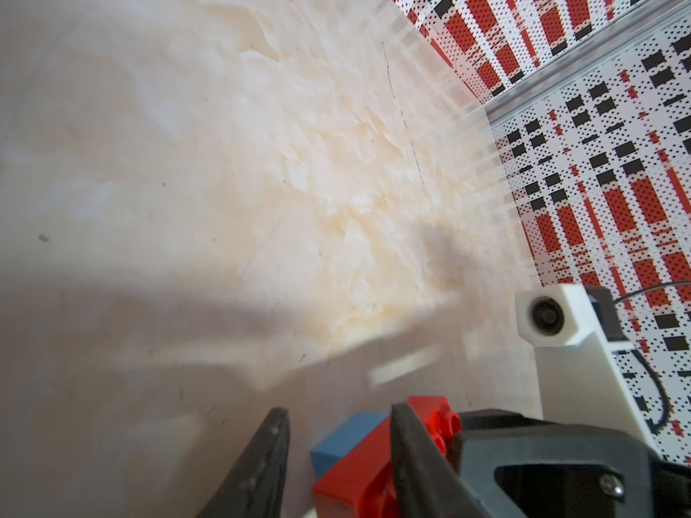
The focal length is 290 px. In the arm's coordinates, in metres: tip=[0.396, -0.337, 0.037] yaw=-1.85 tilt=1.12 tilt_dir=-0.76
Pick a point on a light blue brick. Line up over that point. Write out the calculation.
Light blue brick: pixel (348, 437)
Where the gripper would land: (288, 418)
Gap right in the image ≈ 0.024 m
Gap up in the image ≈ -0.008 m
Image right, in the arm's axes = (cos(yaw), sin(yaw)) = (cos(-1.85), sin(-1.85)) = (-0.276, -0.961)
Image up, in the arm's axes = (-sin(yaw), cos(yaw)) = (0.961, -0.276)
Move = gap right × image right + gap up × image up = 0.024 × (-0.276, -0.961) + (-0.008) × (0.961, -0.276) = (-0.014, -0.021) m
Target = tip + move = (0.396, -0.337) + (-0.014, -0.021) = (0.382, -0.358) m
Distance to move = √((-0.014)² + (-0.021)²) = 0.025 m
Lined up before moving (within 0.02 m)? 0.025 ≥ 0.02, so no
